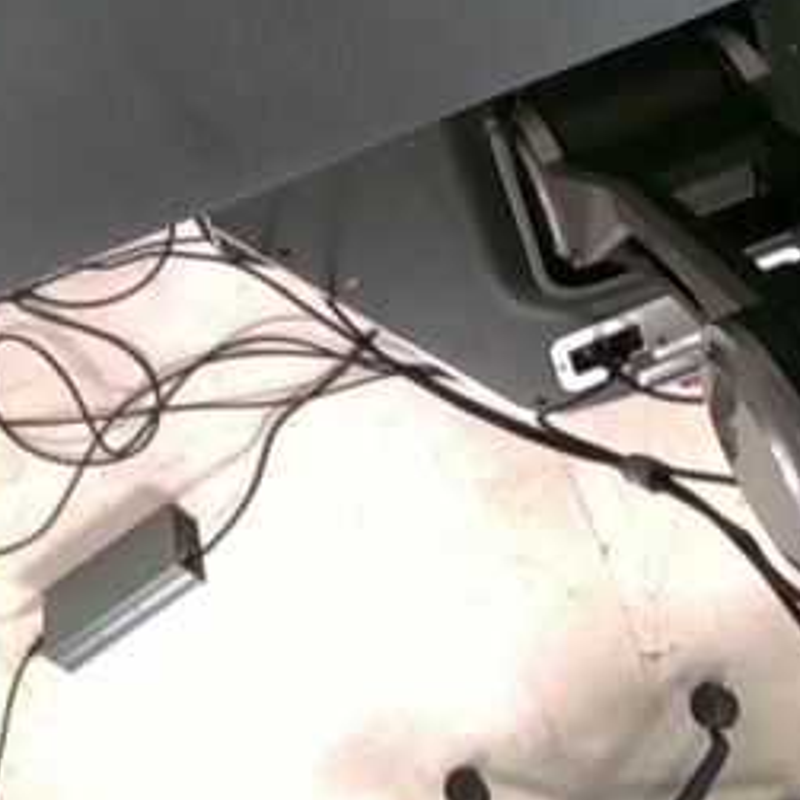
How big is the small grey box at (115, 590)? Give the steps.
True size ≈ 22.9 cm
Edges: (43, 641), (195, 535)
Apparent size = √((195 - 43)² + (641 - 535)²) = 185 px
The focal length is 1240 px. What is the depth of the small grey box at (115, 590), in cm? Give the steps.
Depth = focal length × true size / apparent size = 1240 × 22.9 / 185 = 153.5 cm
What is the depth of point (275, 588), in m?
1.561
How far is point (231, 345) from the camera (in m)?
1.357
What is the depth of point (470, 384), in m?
1.099
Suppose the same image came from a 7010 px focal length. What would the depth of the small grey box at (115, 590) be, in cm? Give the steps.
Depth = focal length × true size / apparent size = 7010 × 22.9 / 185 = 867.7 cm
